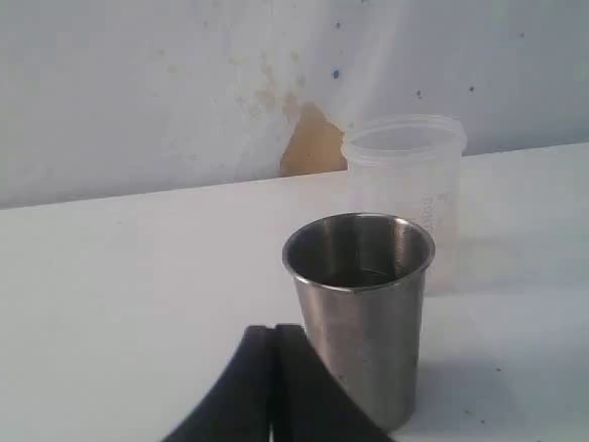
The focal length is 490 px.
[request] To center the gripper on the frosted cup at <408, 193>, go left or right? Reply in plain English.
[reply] For alignment with the frosted cup at <408, 193>, the direction of travel is right.
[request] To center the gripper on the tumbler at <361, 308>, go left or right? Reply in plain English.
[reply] For alignment with the tumbler at <361, 308>, the direction of travel is right.
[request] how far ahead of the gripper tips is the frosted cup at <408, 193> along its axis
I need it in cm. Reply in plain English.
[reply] Only counting the approach direction, the frosted cup at <408, 193> is forward of the fingertip plane by 28.8 centimetres.
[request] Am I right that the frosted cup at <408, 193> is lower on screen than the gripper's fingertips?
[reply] No.
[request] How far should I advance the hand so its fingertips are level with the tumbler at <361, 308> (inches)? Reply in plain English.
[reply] Counting only the direction the gripper points, the tumbler at <361, 308> is ahead of the jaw tips by 5.3 inches.
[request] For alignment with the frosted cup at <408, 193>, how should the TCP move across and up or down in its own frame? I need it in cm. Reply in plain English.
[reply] Aligning the claw with the frosted cup at <408, 193> in the end effector's frame takes 11.6 centimetres right and 5.0 centimetres down.
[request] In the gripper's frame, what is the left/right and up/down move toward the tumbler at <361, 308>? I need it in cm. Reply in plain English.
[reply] In the tool frame, pointing the fingers straight at the tumbler at <361, 308> calls for a shift of 5.1 centimetres right and 6.7 centimetres down.
